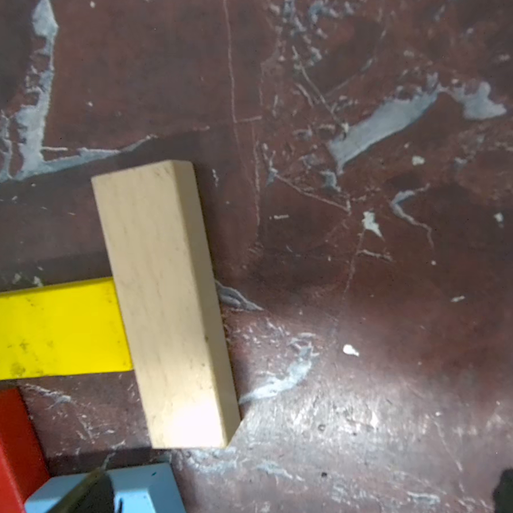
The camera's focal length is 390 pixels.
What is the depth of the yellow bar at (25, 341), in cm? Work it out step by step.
Actual span ≈ 3.0 cm
Edges: (18, 291), (30, 377)
Apparent span = √((30 − 18)² + (377 − 291)²) = 87 px
Distance = focal length × actual span / apparent span = 390 × 3.0 / 87 = 13.4 cm
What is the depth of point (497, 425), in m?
0.125
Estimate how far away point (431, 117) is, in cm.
11.2
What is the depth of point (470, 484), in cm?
13.1
